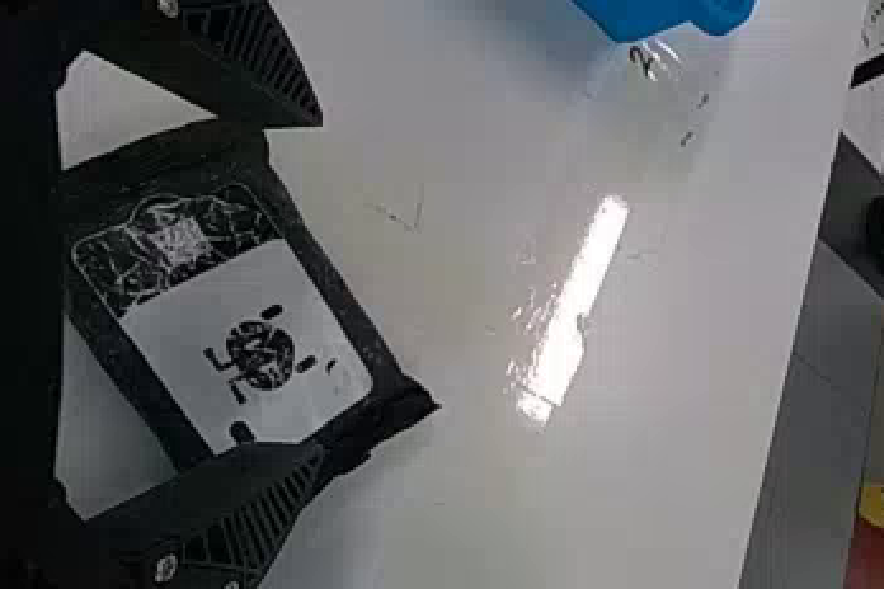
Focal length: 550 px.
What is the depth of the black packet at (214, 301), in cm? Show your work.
True size ≈ 13.4 cm
Edge pixels: (119, 151), (327, 478)
Apparent size = √((327 - 119)² + (478 - 151)²) = 388 px
Depth = focal length · true size / apparent size = 550 · 13.4 / 388 = 19.0 cm
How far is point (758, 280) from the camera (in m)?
0.36
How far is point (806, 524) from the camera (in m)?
1.48
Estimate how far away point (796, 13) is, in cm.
43.3
